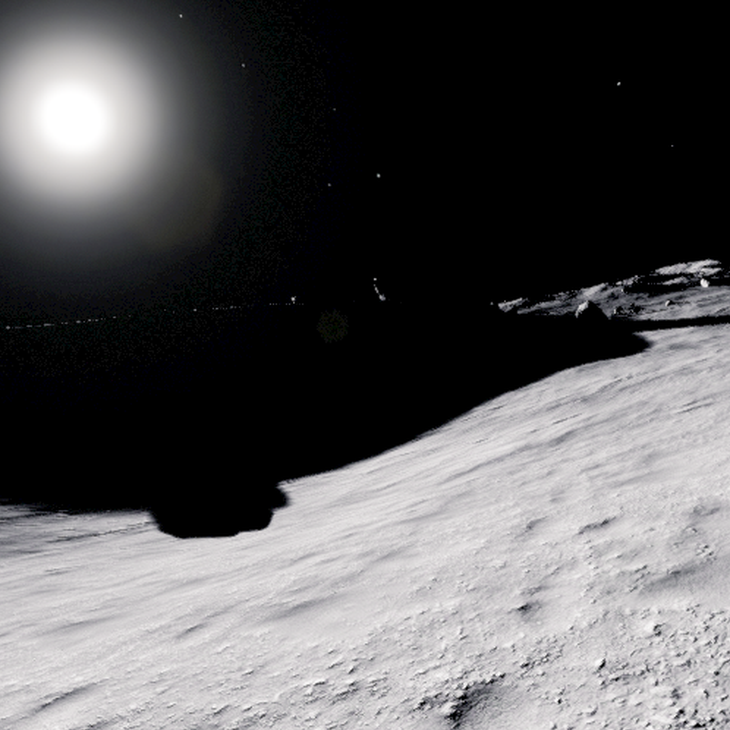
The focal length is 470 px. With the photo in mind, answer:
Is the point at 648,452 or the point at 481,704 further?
the point at 648,452

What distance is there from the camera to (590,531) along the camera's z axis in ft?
18.6

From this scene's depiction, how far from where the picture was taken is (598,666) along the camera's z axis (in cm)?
296

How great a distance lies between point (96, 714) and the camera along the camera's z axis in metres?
4.14

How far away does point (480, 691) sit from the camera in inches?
120

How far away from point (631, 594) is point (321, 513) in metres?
11.0

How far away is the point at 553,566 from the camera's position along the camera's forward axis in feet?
16.0

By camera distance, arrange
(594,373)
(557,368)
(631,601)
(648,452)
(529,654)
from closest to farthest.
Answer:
(529,654) → (631,601) → (648,452) → (594,373) → (557,368)

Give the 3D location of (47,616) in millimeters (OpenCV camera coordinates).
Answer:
(-5352, 4319, 8302)

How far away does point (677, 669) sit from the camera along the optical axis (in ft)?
8.86

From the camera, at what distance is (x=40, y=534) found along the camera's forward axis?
58.6 ft

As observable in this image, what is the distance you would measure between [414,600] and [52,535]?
1753 cm

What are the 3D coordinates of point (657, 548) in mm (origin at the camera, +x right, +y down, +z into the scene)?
(3007, 1897, 4502)

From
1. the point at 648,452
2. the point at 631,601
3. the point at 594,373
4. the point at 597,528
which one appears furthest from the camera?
the point at 594,373

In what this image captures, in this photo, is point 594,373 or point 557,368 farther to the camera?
point 557,368

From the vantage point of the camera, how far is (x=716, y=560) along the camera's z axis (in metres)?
3.92

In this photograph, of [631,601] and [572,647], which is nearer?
[572,647]

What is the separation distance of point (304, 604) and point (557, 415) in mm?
16936

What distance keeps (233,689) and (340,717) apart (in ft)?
4.25

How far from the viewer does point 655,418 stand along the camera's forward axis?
12.9 meters

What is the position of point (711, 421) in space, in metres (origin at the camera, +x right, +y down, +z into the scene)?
(8.18, 1.36, 10.34)

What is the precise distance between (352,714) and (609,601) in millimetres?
2279

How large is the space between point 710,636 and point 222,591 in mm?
6580
